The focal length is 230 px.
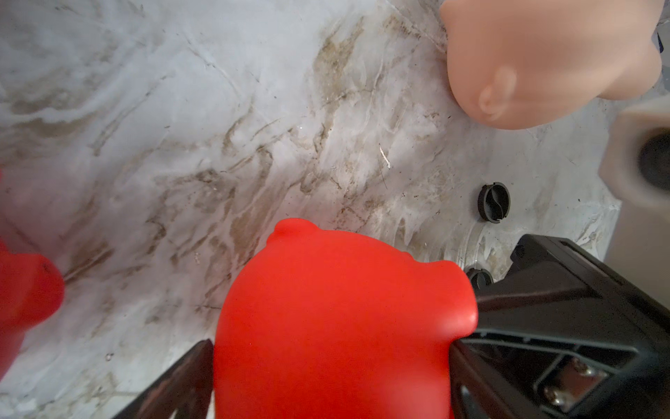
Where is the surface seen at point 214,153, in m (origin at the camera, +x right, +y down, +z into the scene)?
(-0.069, -0.036, 0.140)

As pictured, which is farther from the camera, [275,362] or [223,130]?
[223,130]

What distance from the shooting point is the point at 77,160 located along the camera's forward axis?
4.66 inches

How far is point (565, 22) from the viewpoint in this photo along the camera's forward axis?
12.1cm

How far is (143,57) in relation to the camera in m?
0.126

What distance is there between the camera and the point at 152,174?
130mm

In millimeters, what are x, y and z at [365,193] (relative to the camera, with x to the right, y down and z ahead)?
(26, -17, 177)

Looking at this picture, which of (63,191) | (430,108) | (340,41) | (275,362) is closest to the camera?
(275,362)

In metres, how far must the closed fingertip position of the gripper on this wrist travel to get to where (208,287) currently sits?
0.088

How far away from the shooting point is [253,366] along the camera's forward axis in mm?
77

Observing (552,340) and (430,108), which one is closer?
(552,340)

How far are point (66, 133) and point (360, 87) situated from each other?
170 millimetres

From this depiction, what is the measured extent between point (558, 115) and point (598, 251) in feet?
0.854

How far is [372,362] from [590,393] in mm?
93

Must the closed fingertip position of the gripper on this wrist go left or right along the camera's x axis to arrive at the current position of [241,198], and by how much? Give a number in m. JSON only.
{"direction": "left", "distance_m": 0.056}

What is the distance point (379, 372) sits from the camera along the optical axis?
7.6 cm

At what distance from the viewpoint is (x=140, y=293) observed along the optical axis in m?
0.129

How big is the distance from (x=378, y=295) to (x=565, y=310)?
3.26 inches

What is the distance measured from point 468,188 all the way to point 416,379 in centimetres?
18.2

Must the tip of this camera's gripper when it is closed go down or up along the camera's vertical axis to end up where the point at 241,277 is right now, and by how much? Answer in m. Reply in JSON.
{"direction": "up", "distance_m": 0.029}

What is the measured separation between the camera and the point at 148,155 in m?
0.129

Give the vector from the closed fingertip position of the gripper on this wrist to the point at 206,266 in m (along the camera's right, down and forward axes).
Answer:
(-0.075, -0.023, 0.045)

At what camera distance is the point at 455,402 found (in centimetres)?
8.7

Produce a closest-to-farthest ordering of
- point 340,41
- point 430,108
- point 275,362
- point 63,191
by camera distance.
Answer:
point 275,362 → point 63,191 → point 340,41 → point 430,108

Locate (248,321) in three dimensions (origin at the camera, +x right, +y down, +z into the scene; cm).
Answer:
(-2.8, 3.3, 8.0)

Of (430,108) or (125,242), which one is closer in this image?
(125,242)
